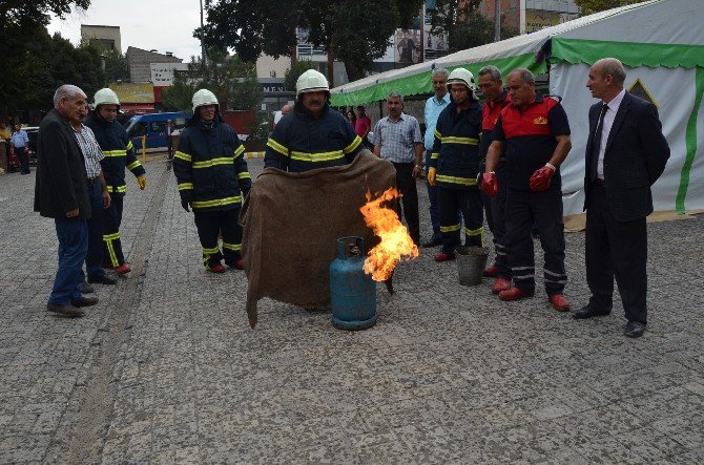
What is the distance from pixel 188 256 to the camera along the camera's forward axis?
764 cm

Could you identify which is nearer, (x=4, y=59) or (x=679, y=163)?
(x=679, y=163)

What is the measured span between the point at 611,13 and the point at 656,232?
11.4ft

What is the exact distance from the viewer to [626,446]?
291 cm

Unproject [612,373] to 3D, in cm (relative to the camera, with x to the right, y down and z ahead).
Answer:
(171, 93, 373)

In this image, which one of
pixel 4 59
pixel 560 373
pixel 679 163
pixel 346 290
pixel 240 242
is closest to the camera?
pixel 560 373

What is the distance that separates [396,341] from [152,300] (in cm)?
277

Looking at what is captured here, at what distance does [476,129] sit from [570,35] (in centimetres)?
303

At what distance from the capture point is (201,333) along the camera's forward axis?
4.80m

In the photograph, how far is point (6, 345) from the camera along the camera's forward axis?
462cm

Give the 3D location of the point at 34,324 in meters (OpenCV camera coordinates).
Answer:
(-2.88, 0.84, 5.13)

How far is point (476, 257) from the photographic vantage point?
226 inches

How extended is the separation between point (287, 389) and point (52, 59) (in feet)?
154

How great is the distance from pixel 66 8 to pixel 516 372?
26.5 m

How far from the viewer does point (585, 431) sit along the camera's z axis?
3.06m

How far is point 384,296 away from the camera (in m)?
5.62

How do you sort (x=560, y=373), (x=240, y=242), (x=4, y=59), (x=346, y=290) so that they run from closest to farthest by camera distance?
(x=560, y=373) → (x=346, y=290) → (x=240, y=242) → (x=4, y=59)

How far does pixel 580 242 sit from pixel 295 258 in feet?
14.8

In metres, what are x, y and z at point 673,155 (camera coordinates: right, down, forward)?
(5.05, -1.21, 8.91)

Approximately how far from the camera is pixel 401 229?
497cm

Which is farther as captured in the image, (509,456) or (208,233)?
(208,233)

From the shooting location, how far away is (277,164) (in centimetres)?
520

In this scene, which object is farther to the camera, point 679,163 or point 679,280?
point 679,163
